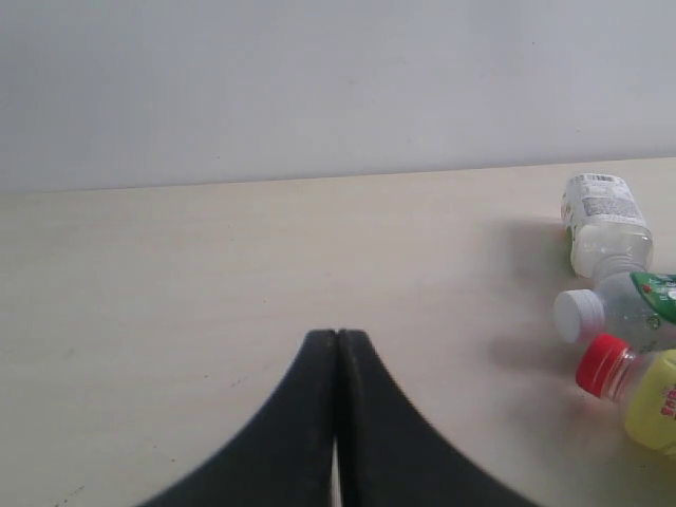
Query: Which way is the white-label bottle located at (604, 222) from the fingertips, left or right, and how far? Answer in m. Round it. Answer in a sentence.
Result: The left-right offset of the white-label bottle located at (604, 222) with respect to the end effector is 0.24 m to the right.
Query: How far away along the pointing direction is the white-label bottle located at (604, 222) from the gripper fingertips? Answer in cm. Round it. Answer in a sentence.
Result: For the fingertips to be even with the white-label bottle located at (604, 222), the arm must advance 34 cm.
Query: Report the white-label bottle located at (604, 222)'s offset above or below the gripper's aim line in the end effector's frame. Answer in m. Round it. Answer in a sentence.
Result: The gripper's vertical error to the white-label bottle located at (604, 222), expressed in its own frame, is 0.09 m down.
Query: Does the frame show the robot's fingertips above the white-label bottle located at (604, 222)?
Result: No.
